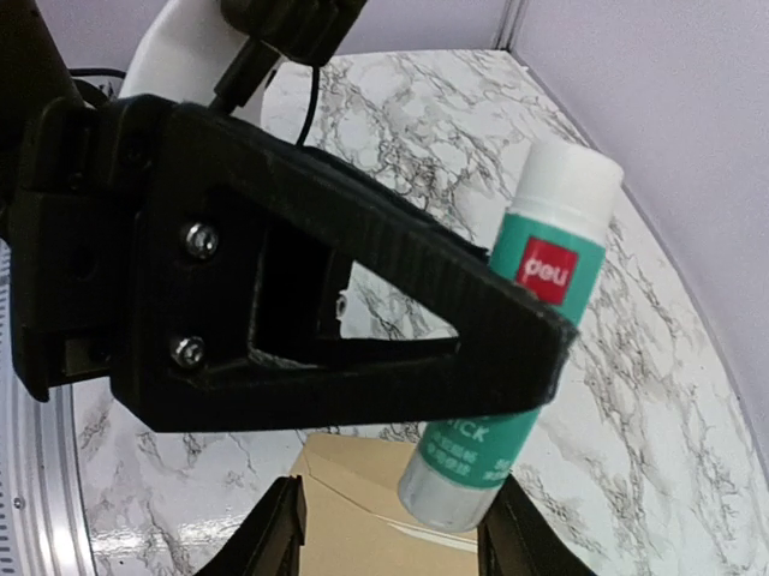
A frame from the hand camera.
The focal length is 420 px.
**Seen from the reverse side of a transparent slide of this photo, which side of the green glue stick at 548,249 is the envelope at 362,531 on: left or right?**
Right

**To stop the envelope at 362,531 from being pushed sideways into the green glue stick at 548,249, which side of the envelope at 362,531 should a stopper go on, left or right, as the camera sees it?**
Right

